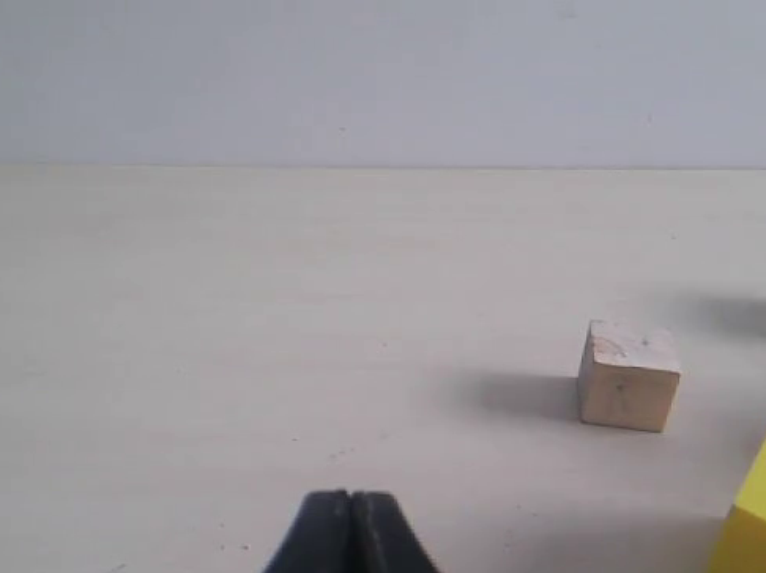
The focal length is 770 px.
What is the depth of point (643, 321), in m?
0.470
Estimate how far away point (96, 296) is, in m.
0.500
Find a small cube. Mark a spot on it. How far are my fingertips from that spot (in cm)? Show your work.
Where the fingertips would meet: at (359, 549), depth ≈ 12.0 cm
Small cube: at (629, 370), depth ≈ 37.5 cm
Ahead = object depth − fingertip depth = 37.5 − 12.0 = 25.5 cm
Right of the fingertips ≈ 13.4 cm
Down from the fingertips ≈ -1.8 cm
Total distance = √(ahead² + right² + down²) = √(25.5² + 13.4² + (-1.8)²) = 28.9 cm
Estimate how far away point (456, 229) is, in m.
0.571
